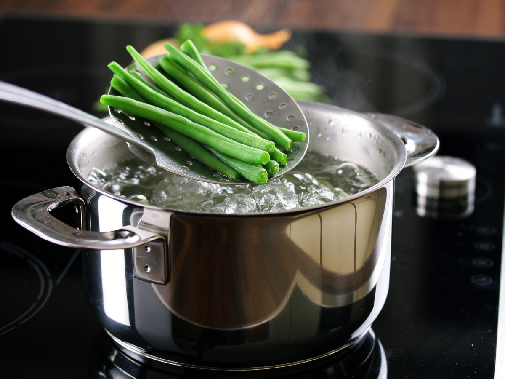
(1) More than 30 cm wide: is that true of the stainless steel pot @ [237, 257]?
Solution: nope
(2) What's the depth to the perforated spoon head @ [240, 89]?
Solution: around 66.5 cm
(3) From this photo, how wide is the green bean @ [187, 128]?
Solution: around 0.9 cm
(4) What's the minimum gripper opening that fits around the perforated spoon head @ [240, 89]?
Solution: around 11.2 cm
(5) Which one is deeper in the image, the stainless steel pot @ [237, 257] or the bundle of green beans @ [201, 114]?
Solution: the bundle of green beans
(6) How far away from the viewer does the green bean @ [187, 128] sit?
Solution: around 59.6 cm
